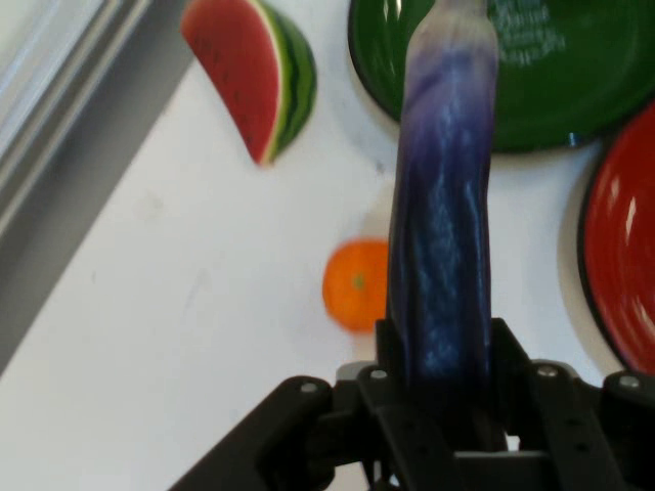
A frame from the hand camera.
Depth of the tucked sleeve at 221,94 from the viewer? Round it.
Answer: There isn't a tucked sleeve in this view.
What's nearer the camera in this picture, the surface at 331,432 or the surface at 220,73?
Answer: I'd say the surface at 331,432.
Please give distance of the surface at 149,374 from the surface at 276,349. Round it.
Answer: ~4 in
What's the camera's distance to the eggplant at 443,205? Round it.
Answer: Looks like 6 in.
